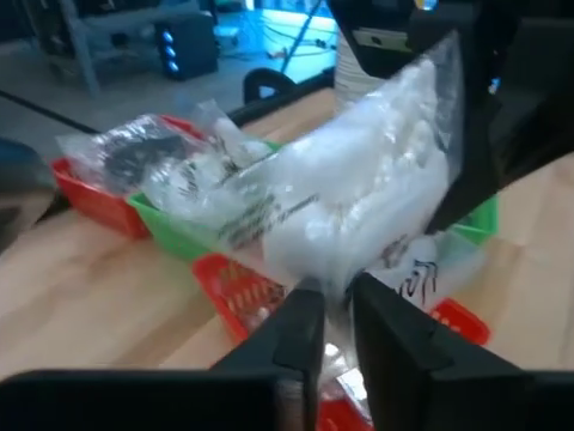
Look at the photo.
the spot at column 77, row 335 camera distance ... 28.1 centimetres
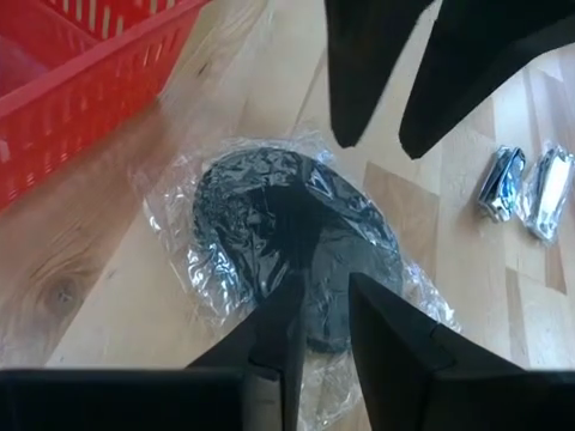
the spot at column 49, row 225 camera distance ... 13.6 centimetres
